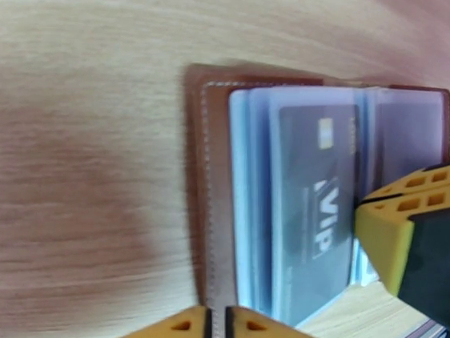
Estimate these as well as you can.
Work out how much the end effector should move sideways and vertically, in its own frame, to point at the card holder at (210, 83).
0.1 inches to the left / 2.1 inches up
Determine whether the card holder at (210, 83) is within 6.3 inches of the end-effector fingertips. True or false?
true
